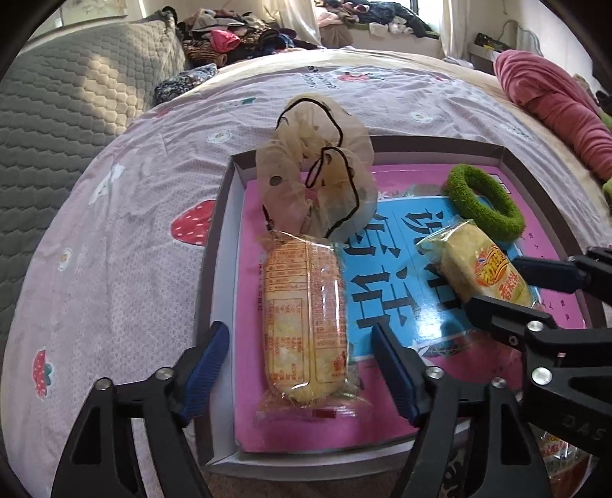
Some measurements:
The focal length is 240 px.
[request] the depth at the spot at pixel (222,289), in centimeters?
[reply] 13.6
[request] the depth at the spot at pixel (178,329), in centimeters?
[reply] 13.9
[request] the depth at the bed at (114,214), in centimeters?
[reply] 21.9
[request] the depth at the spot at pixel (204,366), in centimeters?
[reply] 8.3
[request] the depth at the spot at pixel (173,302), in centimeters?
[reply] 15.0
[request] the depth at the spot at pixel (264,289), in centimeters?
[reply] 11.5
